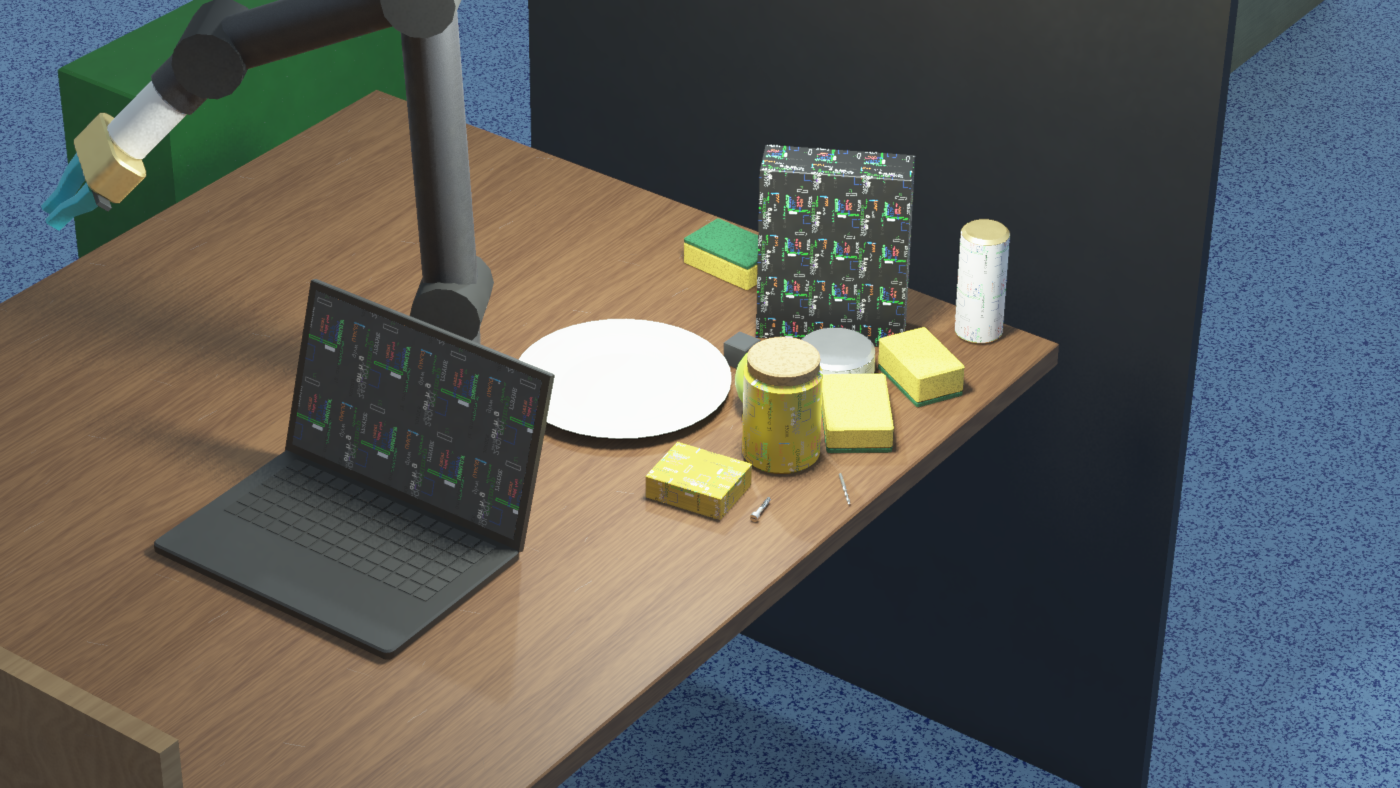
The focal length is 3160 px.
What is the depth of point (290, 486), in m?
3.242
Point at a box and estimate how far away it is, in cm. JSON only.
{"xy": [698, 480], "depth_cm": 323.4}
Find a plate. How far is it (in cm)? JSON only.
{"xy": [629, 377], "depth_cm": 343.8}
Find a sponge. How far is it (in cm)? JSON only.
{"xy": [856, 413], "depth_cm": 333.4}
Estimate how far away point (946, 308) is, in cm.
357.3
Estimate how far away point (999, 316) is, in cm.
349.6
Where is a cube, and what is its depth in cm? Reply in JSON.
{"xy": [738, 348], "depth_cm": 344.5}
